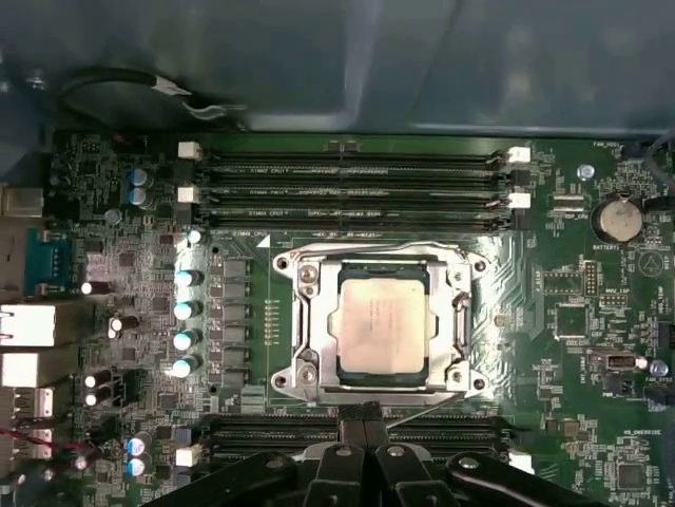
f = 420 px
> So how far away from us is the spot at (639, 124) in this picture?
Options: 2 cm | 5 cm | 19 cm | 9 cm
19 cm
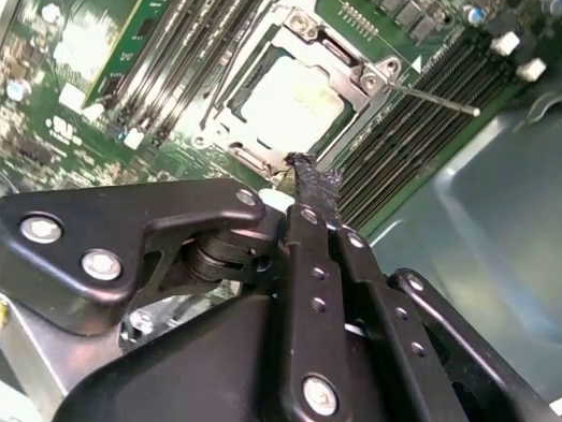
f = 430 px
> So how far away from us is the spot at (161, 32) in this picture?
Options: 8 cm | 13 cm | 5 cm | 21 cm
21 cm
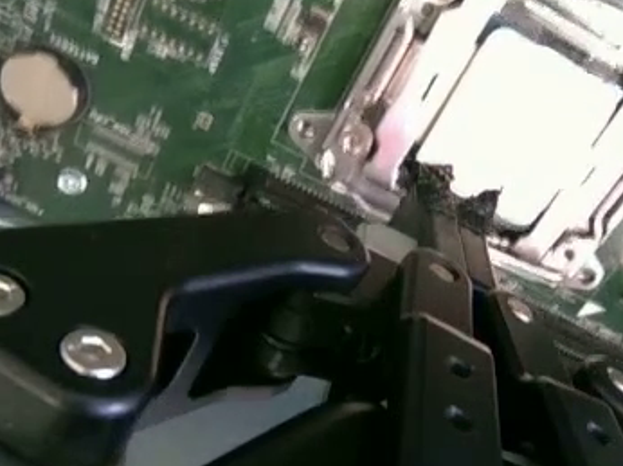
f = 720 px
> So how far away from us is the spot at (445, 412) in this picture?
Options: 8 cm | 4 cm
8 cm
